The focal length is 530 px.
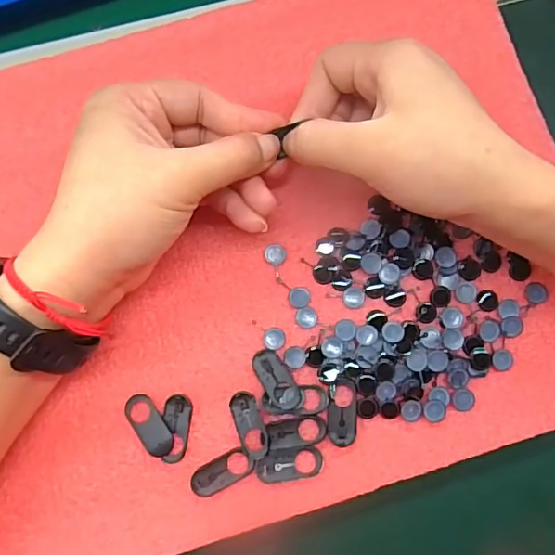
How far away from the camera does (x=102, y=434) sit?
0.872 ft

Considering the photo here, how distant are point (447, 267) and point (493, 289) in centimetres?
2.7

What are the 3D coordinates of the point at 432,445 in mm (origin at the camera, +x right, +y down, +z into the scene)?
(76, 82, 256)

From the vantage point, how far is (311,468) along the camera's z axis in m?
0.257

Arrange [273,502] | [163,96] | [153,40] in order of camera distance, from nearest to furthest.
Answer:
1. [163,96]
2. [273,502]
3. [153,40]

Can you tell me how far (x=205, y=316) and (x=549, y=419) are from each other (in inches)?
6.98

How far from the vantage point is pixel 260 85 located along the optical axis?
0.285 m

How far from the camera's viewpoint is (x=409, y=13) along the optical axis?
0.935 feet

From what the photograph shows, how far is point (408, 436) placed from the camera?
0.257 meters

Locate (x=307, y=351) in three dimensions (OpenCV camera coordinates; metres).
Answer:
(0.015, 0.037, 0.265)

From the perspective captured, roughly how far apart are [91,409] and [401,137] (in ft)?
0.639

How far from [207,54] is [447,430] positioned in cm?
23.4

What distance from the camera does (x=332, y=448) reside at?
0.259 m

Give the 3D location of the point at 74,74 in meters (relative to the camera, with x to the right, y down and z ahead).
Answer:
(-0.110, -0.110, 0.290)

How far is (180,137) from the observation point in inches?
9.98

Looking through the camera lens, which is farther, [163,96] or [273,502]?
[273,502]

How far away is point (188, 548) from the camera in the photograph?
0.837 ft

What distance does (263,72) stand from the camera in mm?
286

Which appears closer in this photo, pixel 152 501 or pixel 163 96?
pixel 163 96

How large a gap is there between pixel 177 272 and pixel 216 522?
0.400 feet

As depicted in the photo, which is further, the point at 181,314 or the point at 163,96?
the point at 181,314

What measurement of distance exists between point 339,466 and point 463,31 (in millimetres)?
241

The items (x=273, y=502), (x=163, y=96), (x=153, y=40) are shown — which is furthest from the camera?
(x=153, y=40)
